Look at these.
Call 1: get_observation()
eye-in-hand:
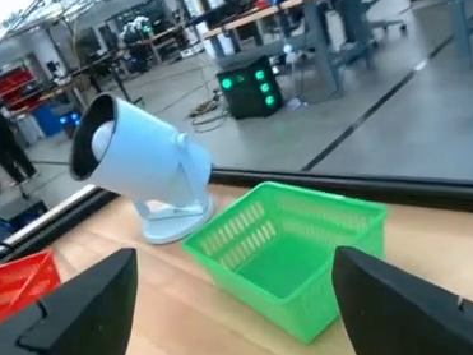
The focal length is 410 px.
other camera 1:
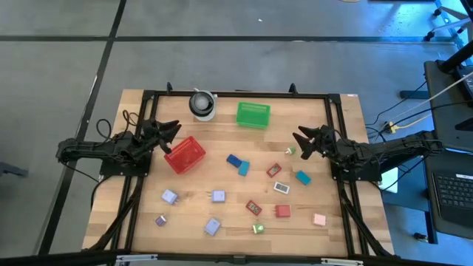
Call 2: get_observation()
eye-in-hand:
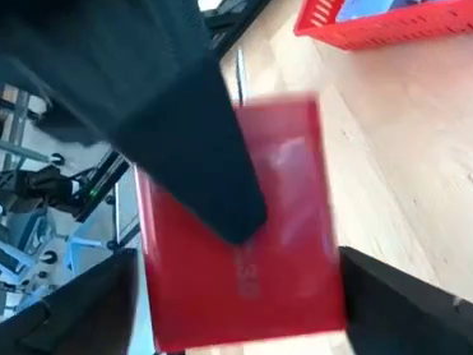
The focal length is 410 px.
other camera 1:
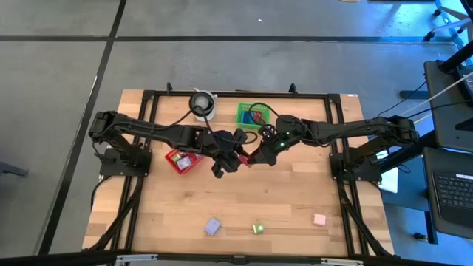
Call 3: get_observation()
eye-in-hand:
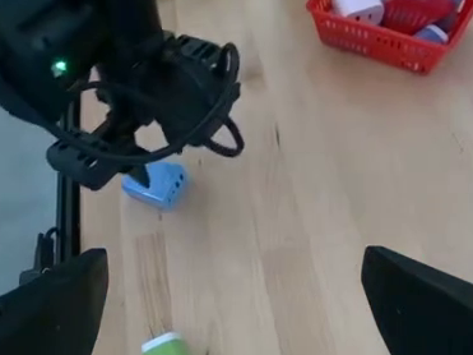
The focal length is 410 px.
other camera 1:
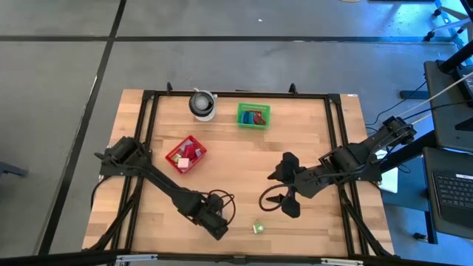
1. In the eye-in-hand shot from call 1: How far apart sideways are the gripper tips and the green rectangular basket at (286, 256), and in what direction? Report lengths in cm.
7.1 centimetres right
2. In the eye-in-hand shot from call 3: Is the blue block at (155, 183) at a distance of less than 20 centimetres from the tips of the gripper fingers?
no
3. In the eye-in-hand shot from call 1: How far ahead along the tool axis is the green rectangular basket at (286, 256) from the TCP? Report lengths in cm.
25.7 centimetres
